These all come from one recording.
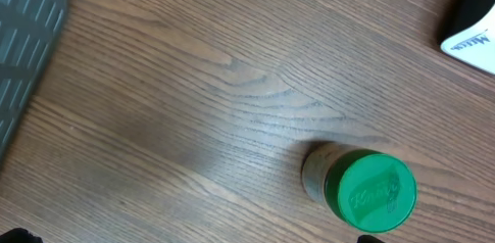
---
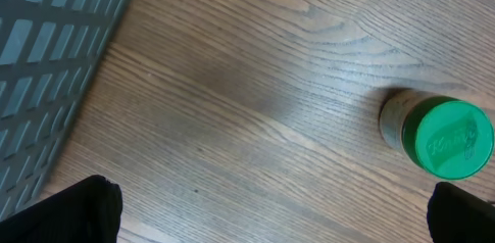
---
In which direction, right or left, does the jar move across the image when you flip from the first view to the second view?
right

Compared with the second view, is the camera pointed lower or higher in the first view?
higher

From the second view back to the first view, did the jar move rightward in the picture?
no

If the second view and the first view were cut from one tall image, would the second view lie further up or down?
down

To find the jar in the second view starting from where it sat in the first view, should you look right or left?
right

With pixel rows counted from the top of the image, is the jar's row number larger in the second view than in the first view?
no

